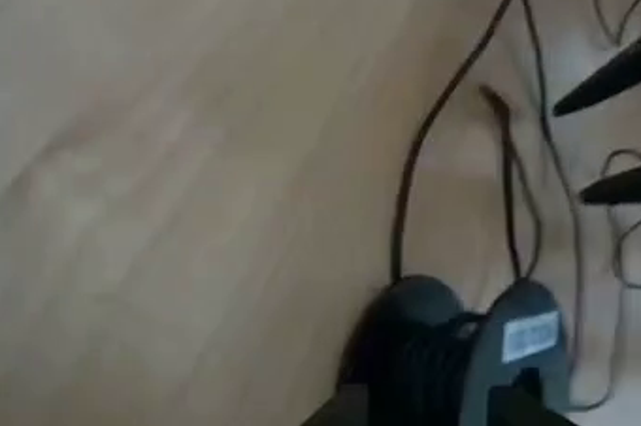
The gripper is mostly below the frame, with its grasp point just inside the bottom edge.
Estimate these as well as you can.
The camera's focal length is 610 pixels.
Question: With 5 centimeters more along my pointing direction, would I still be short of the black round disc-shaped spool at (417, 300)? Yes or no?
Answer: yes

